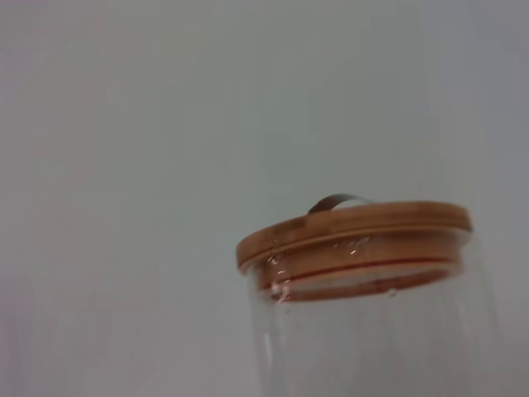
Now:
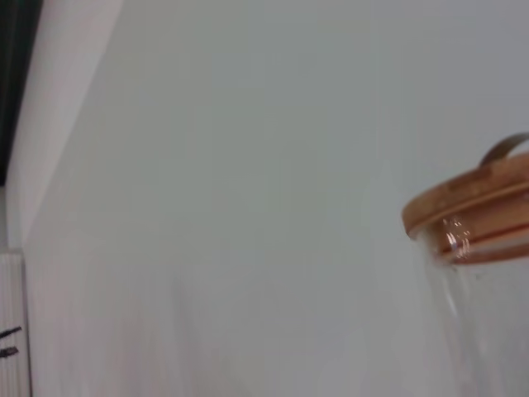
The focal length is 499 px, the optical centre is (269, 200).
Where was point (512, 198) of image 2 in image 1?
[320, 246]
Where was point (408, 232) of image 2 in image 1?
[240, 267]
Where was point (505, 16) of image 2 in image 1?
[349, 90]
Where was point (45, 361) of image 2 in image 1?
out of view
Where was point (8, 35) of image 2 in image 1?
out of view
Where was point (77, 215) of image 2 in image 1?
out of view
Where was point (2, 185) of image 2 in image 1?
out of view
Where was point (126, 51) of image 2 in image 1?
out of view
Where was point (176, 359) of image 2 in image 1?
out of view
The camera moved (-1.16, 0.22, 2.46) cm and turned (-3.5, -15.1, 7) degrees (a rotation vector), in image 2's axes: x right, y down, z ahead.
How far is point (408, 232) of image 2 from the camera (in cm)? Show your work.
Same point in image 1: (240, 267)
Lens distortion: small
With the camera's turn undone = (240, 267) rotated by (3.5, 15.1, -7) degrees = (379, 232)
Parallax in x = 379 - 408 = -29 px
Pixels from centre = 379 - 269 = 110 px
Depth = (focal length * move right - pixels from centre * move ahead) / parallax = (499 * (-1.16) - 110 * 2.46) / (-29) = (-578.84 - 270.6) / (-29) = -849.44 / (-29) = 29.3 cm
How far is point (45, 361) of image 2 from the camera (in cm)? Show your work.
Same point in image 1: out of view, so can't triangulate
Depth: about 284.8 cm
